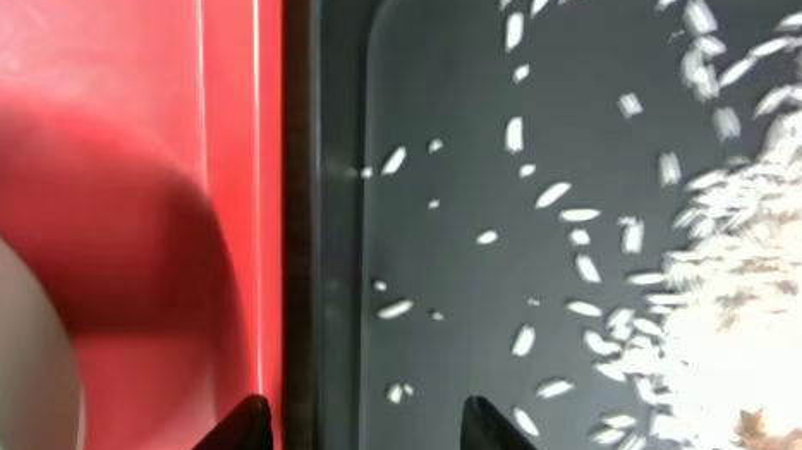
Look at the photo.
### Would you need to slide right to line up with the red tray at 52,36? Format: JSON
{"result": false}

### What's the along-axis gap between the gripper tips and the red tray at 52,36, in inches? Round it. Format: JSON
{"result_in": 1}

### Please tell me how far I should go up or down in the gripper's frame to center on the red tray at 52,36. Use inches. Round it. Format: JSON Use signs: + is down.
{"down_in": -2}

